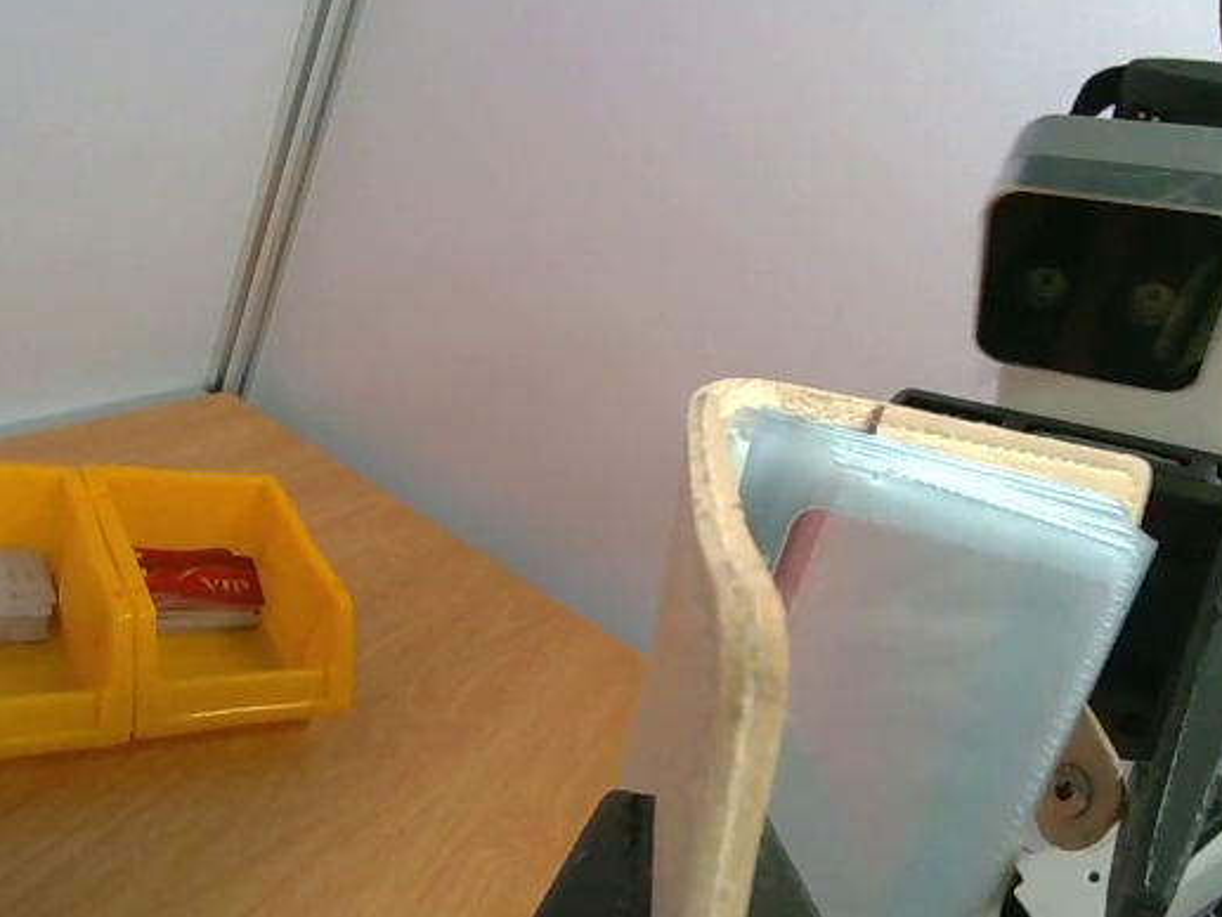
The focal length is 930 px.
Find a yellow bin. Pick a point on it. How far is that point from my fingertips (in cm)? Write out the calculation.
Where the fingertips would meet: at (677, 841), depth ≈ 9.5 cm
Yellow bin: at (256, 684), depth ≈ 52.3 cm
Forward = object depth − fingertip depth = 52.3 − 9.5 = 42.8 cm
Right of the fingertips ≈ -23.6 cm
Down from the fingertips ≈ 6.3 cm
Straight-line distance = √(forward² + right² + down²) = √(42.8² + (-23.6)² + 6.3²) = 49.3 cm
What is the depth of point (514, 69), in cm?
73.9
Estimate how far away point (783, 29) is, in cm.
66.9
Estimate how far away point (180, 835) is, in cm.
47.0
